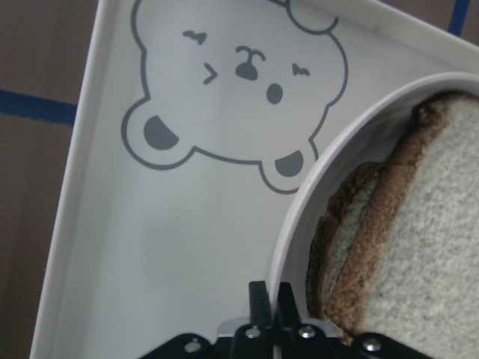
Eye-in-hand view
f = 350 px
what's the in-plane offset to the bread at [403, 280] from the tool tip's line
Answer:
7 cm right and 0 cm up
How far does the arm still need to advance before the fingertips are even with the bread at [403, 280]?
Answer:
2 cm
